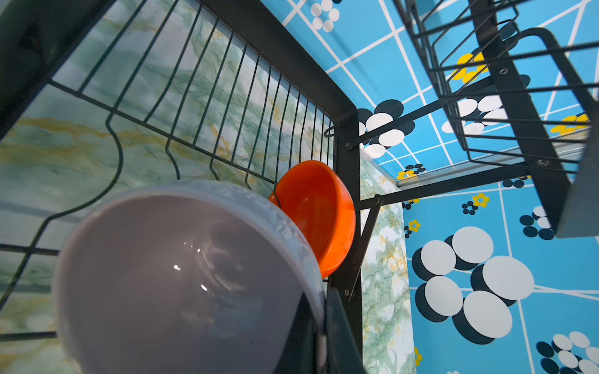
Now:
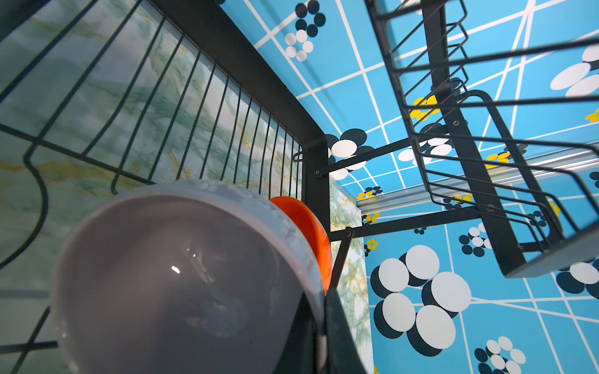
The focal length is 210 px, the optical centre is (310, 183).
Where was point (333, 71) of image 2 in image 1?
[362, 38]
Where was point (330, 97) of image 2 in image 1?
[361, 66]
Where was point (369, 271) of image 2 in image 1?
[410, 252]
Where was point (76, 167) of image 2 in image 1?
[142, 135]
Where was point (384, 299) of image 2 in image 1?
[427, 282]
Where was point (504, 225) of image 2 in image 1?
[560, 179]
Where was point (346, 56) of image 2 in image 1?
[375, 18]
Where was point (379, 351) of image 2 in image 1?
[420, 332]
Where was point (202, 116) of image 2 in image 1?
[236, 94]
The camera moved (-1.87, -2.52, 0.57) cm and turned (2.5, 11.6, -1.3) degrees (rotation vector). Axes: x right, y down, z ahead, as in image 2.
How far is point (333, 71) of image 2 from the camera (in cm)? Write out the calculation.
Match in image 1: (362, 38)
Lens distortion: small, but non-square pixels can throw off triangulation
Depth ≈ 31.7 cm
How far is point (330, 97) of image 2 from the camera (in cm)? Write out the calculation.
Match in image 1: (361, 66)
Lens distortion: small, but non-square pixels can throw off triangulation
Depth ≈ 35.2 cm
